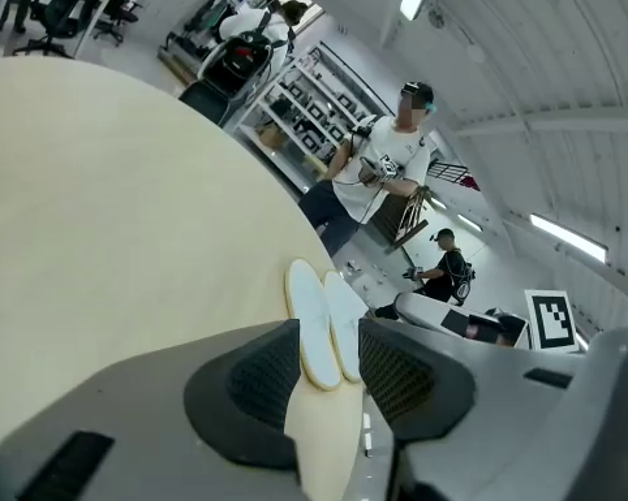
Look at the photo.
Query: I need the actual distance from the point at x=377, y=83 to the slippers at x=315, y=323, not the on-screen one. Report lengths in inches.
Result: 352.3 in
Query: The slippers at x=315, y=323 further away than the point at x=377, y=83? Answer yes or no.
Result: no
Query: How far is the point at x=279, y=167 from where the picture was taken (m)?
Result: 2.985 m
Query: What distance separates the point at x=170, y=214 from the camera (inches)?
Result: 10.8 in
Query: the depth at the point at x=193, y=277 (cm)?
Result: 25.3 cm
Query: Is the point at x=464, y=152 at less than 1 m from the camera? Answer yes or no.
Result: no
